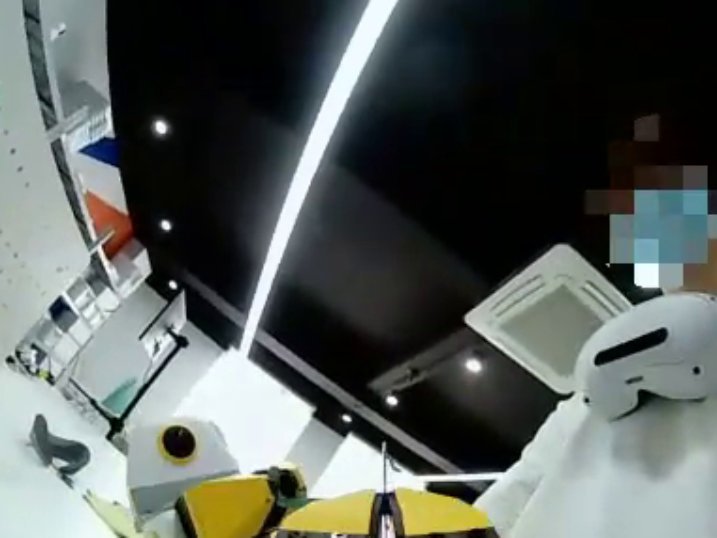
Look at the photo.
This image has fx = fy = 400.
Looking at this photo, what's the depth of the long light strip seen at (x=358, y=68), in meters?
About 1.693 meters.

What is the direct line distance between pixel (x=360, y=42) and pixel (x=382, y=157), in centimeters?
My estimate is 103.5 centimeters.

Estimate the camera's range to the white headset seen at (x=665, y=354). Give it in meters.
0.226 meters, roughly.

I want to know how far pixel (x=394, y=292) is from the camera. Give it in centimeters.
344.2 centimeters from the camera.

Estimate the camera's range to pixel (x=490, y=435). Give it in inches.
Maybe 171.1 inches.

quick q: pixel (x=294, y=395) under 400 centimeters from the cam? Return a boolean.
false

